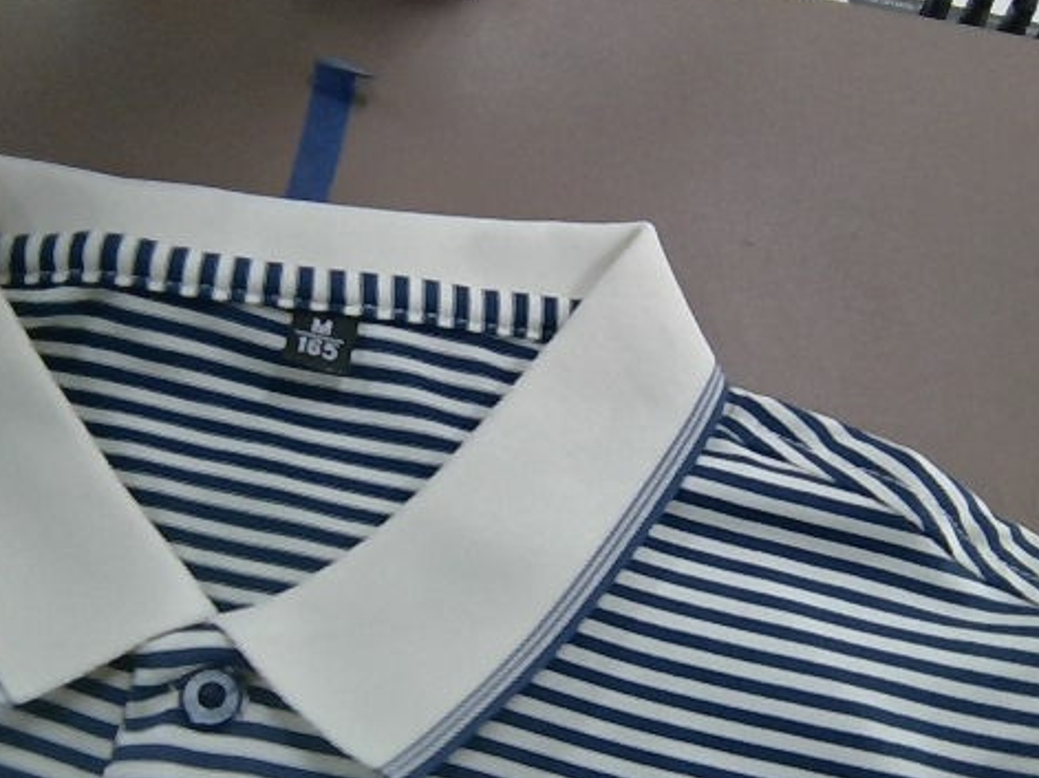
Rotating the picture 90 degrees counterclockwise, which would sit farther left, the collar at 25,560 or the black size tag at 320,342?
The black size tag.
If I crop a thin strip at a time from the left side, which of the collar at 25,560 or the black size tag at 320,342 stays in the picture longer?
The black size tag.
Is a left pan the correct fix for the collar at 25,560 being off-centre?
Yes.
